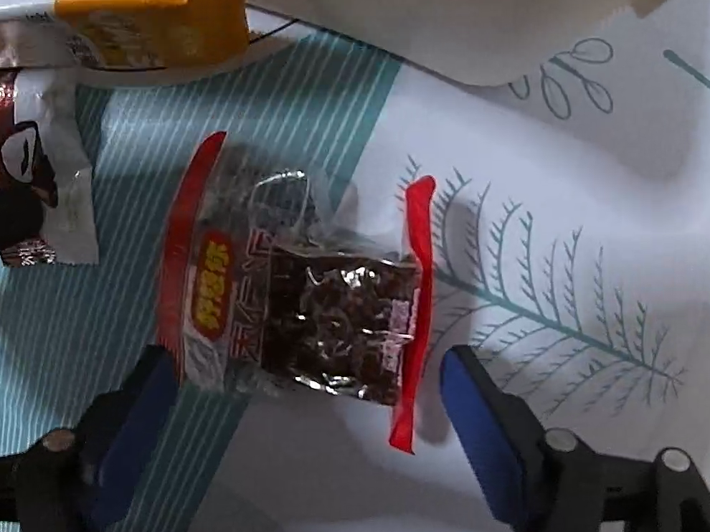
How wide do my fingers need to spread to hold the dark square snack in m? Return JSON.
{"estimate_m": 0.040}
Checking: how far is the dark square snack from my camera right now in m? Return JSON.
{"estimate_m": 0.118}
